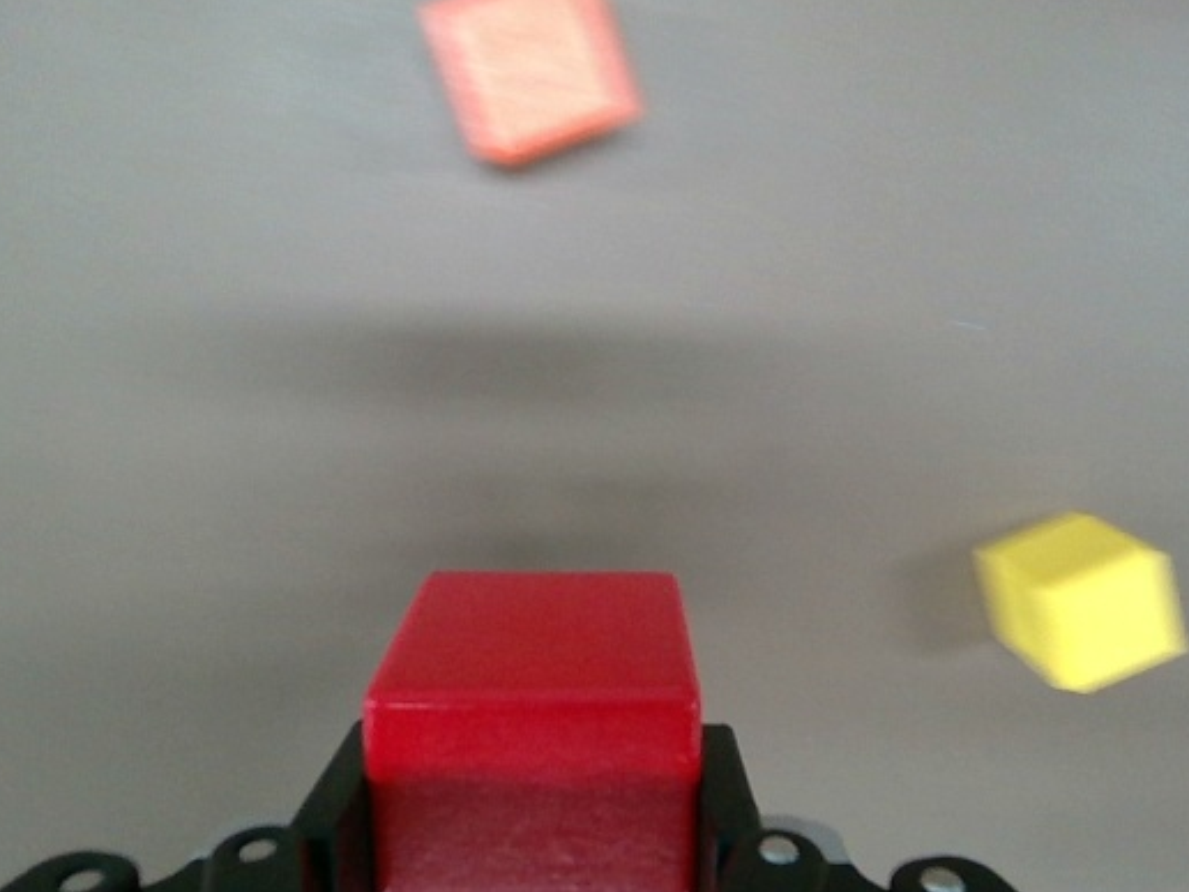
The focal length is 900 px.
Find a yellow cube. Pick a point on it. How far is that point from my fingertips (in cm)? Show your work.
Where the fingertips would meet: at (541, 769), depth ≈ 16.4 cm
Yellow cube: at (1084, 598), depth ≈ 35.1 cm
Forward = object depth - fingertip depth = 35.1 - 16.4 = 18.7 cm
Right of the fingertips ≈ 20.3 cm
Down from the fingertips ≈ 0.3 cm
Distance = √(forward² + right² + down²) = √(18.7² + 20.3² + 0.3²) = 27.6 cm
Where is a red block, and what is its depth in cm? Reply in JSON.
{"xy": [528, 759], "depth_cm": 13.2}
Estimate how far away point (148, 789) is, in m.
0.378
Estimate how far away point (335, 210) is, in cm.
33.1
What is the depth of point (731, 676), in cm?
39.8
